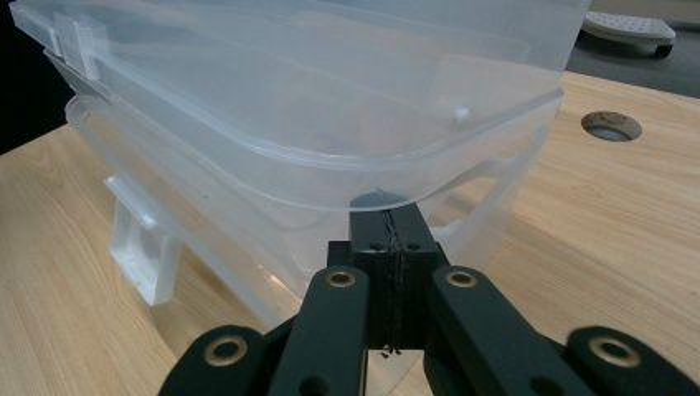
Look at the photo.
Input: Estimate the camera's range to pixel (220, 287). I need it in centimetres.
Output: about 26.7 cm
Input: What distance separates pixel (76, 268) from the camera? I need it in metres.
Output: about 0.299 m
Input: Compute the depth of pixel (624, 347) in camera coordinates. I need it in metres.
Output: about 0.057 m
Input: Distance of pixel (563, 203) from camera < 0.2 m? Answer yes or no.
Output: no
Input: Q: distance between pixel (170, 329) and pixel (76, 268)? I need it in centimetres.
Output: about 12.0 cm
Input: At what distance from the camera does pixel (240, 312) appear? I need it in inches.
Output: about 9.9 in
